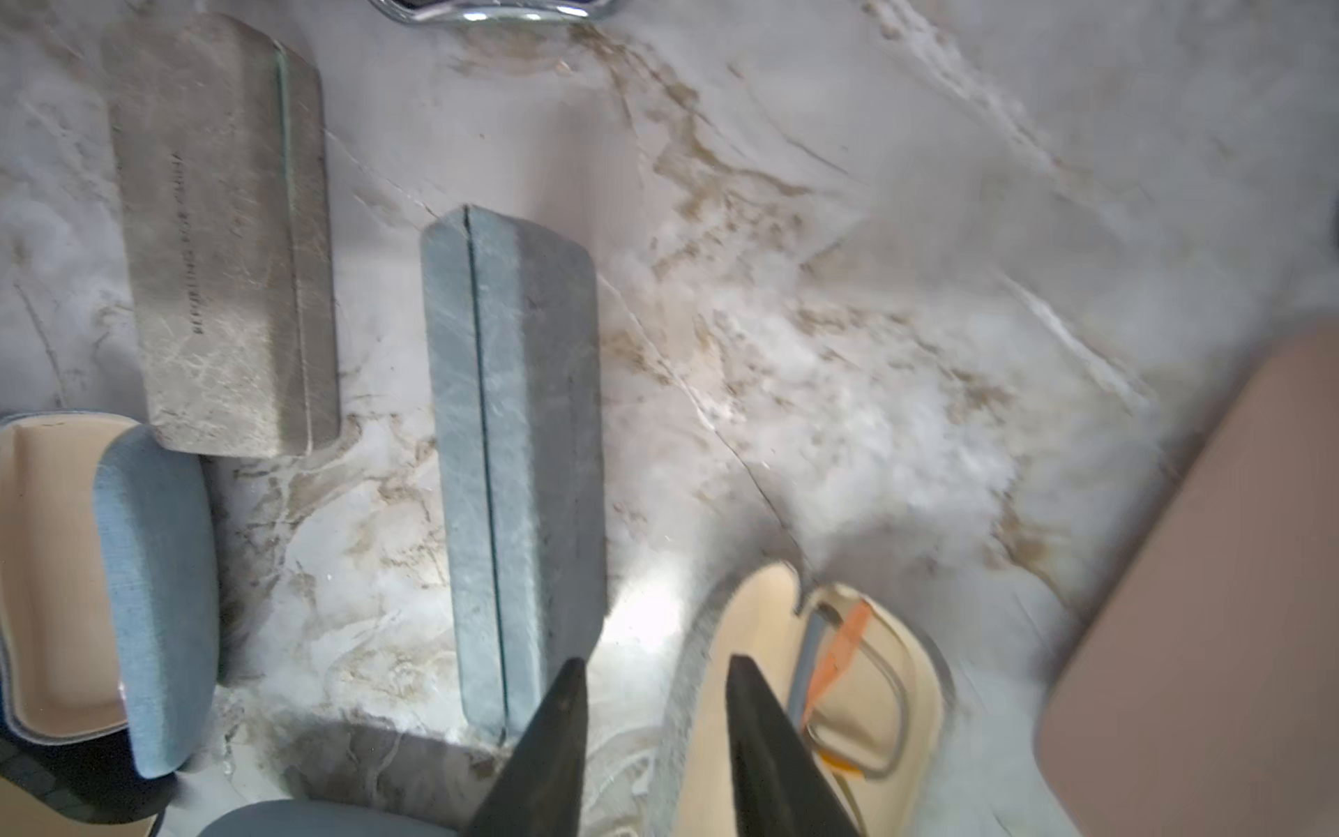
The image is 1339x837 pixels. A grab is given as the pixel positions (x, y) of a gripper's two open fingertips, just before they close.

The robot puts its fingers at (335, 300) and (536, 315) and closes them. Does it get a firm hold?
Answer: No

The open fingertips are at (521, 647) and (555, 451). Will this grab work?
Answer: No

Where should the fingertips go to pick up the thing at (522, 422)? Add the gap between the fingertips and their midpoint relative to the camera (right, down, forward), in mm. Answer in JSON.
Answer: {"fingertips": [[424, 365], [635, 373]], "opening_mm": 82, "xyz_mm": [-49, -16, 173]}

